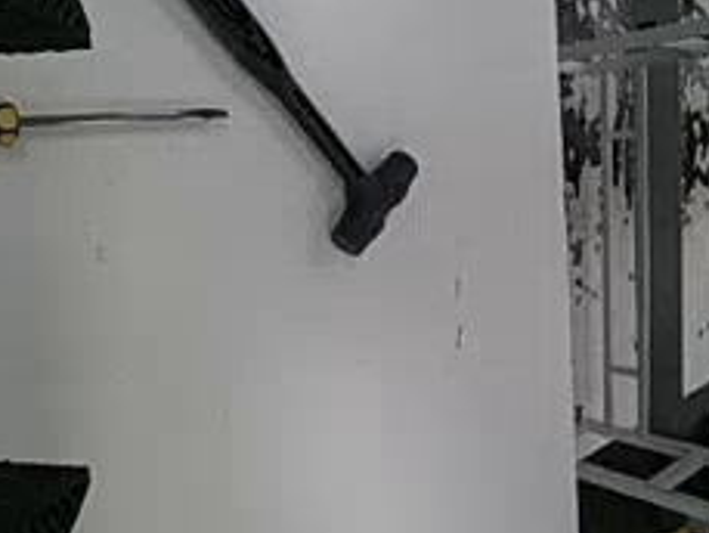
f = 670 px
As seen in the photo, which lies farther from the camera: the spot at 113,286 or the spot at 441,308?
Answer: The spot at 441,308
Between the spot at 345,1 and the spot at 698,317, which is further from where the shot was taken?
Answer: The spot at 698,317
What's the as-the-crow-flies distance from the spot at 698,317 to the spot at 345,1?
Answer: Approx. 2440 mm
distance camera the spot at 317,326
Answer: Approx. 401 mm
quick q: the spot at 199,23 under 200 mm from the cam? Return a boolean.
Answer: False
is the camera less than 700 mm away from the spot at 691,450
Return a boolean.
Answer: False
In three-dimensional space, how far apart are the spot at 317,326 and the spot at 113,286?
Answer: Approx. 126 mm
